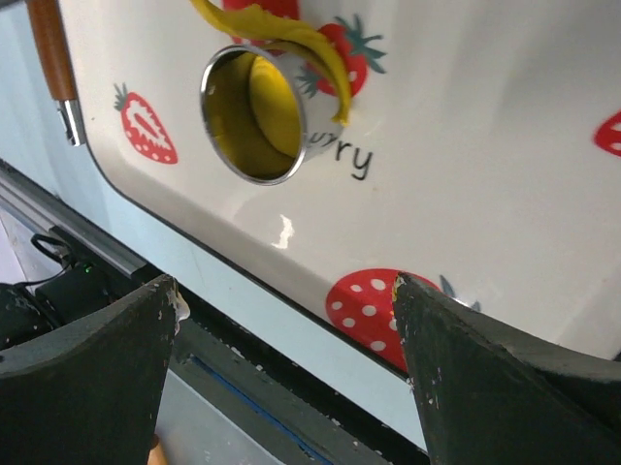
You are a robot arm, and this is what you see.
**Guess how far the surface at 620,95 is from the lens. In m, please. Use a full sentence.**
Seen from the camera, the surface at 620,95 lies at a depth of 0.132 m.

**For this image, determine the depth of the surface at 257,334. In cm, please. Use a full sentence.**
Relative to the camera, the surface at 257,334 sits at a depth of 33.2 cm.

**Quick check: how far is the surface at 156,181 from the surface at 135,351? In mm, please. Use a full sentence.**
The distance separating the surface at 156,181 and the surface at 135,351 is roughly 227 mm.

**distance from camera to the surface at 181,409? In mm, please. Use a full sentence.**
The surface at 181,409 lies at roughly 514 mm from the camera.

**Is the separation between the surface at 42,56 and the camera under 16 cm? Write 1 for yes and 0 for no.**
0

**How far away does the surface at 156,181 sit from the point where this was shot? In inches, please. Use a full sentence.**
From the viewpoint of this photo, the surface at 156,181 is 12.1 in away.

